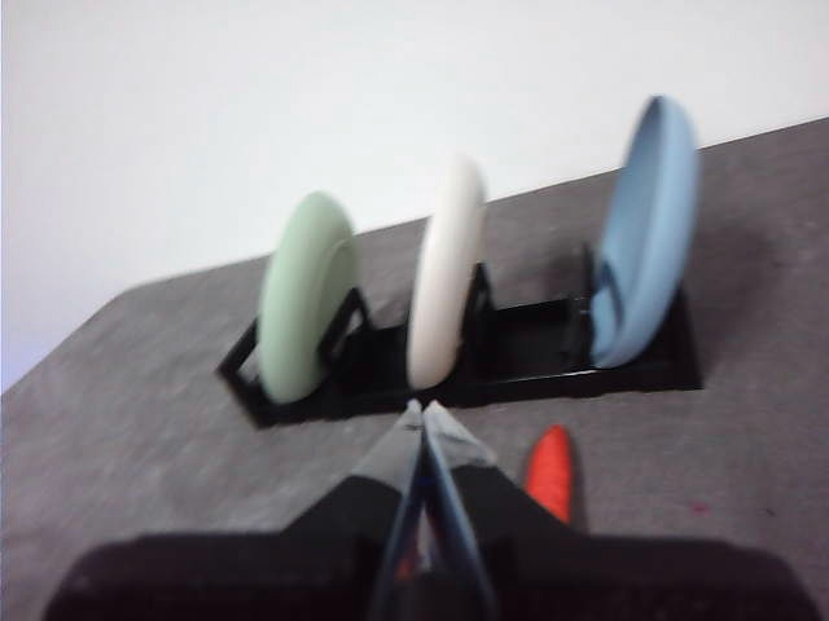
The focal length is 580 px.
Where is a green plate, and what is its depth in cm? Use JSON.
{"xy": [312, 268], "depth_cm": 46.0}
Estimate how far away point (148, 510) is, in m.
0.525
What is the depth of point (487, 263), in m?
0.682
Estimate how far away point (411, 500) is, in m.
0.102
